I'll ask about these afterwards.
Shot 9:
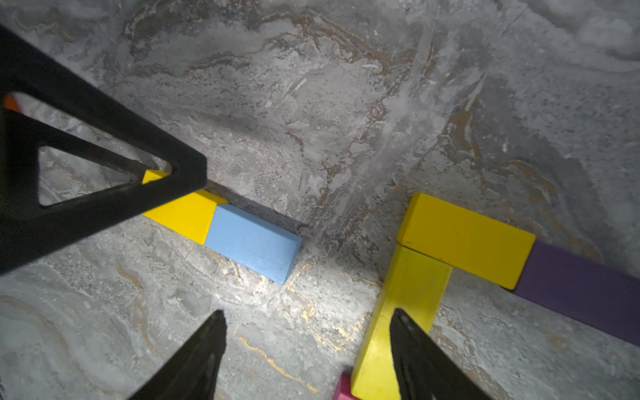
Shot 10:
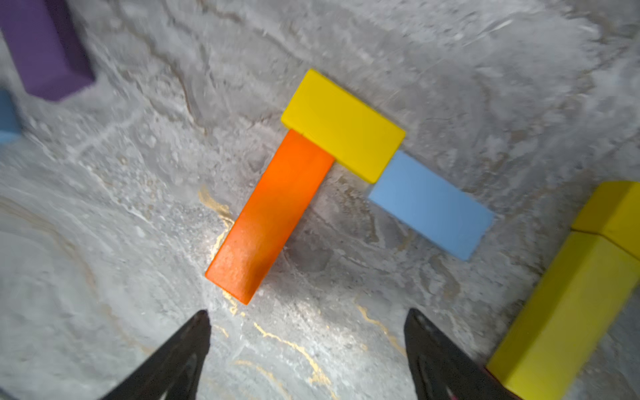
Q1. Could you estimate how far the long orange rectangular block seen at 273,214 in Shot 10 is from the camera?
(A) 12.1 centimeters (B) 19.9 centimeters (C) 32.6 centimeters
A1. (A) 12.1 centimeters

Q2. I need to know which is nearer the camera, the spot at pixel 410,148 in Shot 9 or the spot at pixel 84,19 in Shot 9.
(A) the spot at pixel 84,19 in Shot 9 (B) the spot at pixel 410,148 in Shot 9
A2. (B) the spot at pixel 410,148 in Shot 9

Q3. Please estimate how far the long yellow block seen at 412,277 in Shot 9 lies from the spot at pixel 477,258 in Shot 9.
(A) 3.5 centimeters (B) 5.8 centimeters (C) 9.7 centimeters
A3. (A) 3.5 centimeters

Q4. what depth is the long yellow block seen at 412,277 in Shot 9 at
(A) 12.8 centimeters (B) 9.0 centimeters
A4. (A) 12.8 centimeters

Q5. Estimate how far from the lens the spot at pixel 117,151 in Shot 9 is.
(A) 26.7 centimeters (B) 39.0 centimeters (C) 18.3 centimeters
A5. (C) 18.3 centimeters

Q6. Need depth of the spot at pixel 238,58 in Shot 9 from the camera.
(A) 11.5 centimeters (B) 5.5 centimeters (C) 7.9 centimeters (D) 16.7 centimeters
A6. (D) 16.7 centimeters

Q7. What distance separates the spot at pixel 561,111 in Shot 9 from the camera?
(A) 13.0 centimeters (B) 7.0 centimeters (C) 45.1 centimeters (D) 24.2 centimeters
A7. (A) 13.0 centimeters

